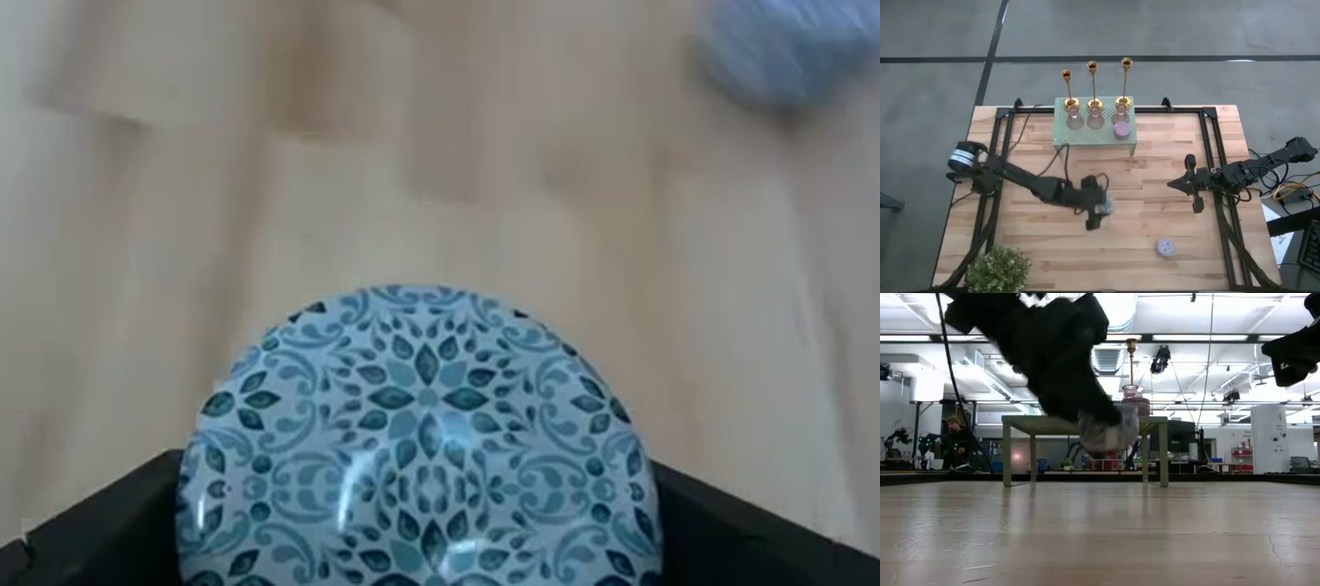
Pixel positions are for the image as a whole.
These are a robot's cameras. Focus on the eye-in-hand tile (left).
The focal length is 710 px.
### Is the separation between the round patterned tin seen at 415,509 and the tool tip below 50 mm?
Yes

